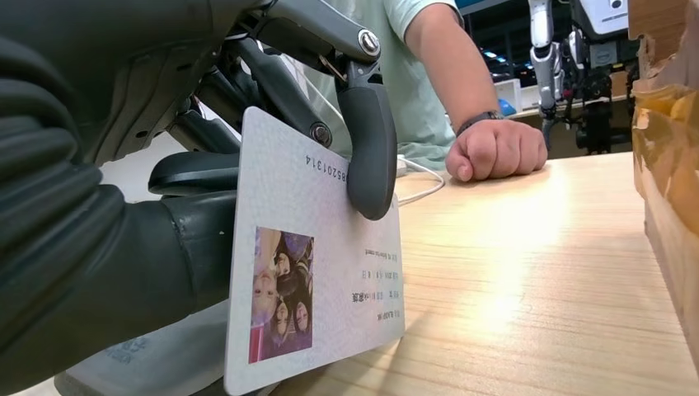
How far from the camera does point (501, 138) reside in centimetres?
34.5

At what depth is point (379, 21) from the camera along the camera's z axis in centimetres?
66.5

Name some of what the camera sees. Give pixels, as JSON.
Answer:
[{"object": "ID card", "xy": [317, 247]}]

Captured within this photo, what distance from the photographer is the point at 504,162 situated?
34.1 cm
